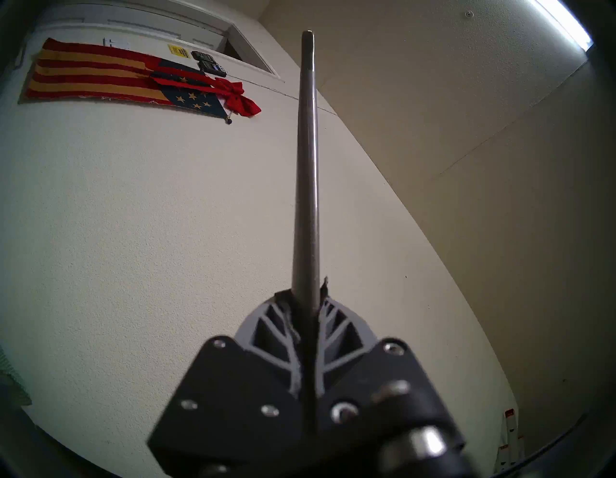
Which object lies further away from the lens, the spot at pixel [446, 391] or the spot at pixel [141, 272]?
spot at pixel [446, 391]

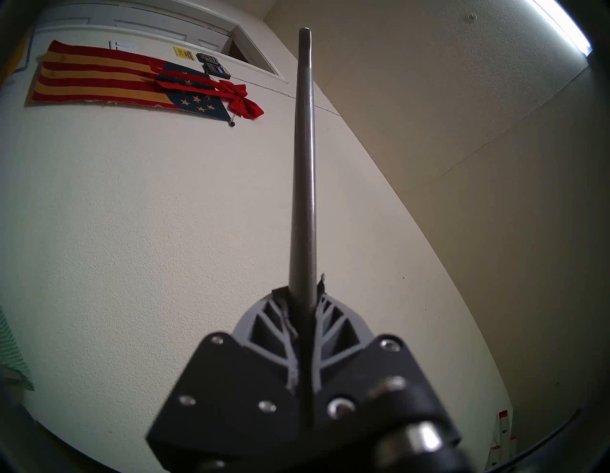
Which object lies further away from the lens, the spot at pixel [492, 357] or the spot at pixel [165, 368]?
spot at pixel [492, 357]

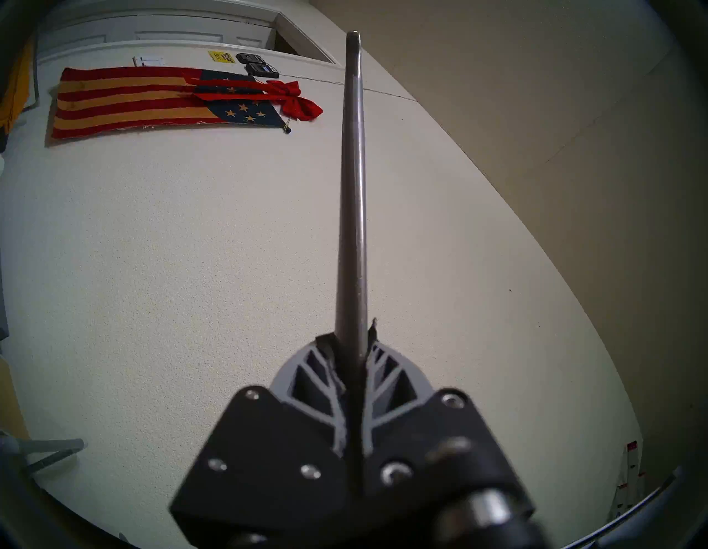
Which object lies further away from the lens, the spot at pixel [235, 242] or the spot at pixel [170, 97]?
spot at pixel [170, 97]

